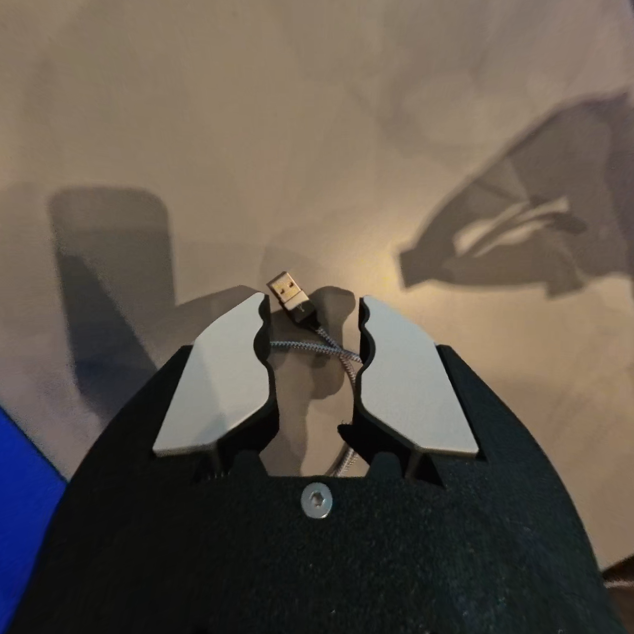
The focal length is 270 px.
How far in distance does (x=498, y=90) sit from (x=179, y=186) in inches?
6.78

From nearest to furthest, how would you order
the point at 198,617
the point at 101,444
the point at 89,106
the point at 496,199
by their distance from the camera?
the point at 198,617
the point at 101,444
the point at 89,106
the point at 496,199

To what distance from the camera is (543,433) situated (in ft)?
0.638

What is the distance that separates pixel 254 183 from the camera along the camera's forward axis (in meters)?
0.135

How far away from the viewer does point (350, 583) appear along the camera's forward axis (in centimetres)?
3.9

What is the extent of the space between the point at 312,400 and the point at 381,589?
0.128 meters

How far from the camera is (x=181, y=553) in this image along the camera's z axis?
4.2 centimetres

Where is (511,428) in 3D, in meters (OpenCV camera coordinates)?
(0.048, 0.027, 0.065)

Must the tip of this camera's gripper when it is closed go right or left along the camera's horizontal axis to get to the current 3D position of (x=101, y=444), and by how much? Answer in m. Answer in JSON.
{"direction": "left", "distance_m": 0.048}

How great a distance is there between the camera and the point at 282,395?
0.162m

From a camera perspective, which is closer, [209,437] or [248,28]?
[209,437]

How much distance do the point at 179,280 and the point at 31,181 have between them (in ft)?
0.246

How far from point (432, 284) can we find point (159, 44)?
0.177 metres

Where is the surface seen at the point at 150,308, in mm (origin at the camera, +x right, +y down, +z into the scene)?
(-89, -5, 141)

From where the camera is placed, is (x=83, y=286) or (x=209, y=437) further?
(x=83, y=286)

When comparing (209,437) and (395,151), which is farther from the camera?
(395,151)

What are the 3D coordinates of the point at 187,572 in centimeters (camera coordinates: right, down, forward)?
(-2.0, 3.9, 4.0)

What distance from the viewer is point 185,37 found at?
119mm

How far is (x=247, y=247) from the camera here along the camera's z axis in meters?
0.141

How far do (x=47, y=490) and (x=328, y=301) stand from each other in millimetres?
182

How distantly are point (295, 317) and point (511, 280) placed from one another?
0.444ft

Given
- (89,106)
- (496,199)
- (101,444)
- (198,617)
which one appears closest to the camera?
(198,617)

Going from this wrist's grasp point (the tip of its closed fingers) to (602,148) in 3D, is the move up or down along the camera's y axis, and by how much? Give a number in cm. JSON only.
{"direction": "up", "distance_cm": 8.7}

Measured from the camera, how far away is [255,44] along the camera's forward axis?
0.123 meters

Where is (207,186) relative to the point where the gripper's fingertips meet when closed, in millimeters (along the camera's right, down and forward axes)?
(-54, -55, -10)

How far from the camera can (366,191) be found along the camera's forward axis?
14.3 cm

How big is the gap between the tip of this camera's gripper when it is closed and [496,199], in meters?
0.119
